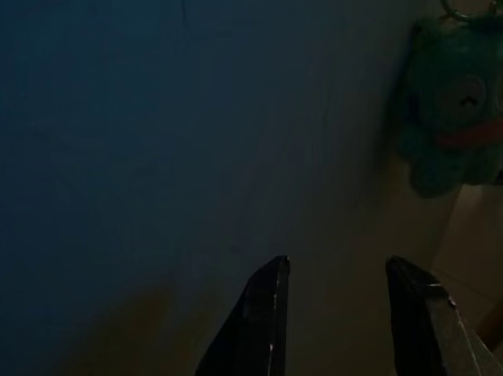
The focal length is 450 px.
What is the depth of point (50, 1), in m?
0.082
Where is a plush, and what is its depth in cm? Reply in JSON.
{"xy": [466, 80], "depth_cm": 23.2}
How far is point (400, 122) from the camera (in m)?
0.275
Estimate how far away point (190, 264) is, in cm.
14.5
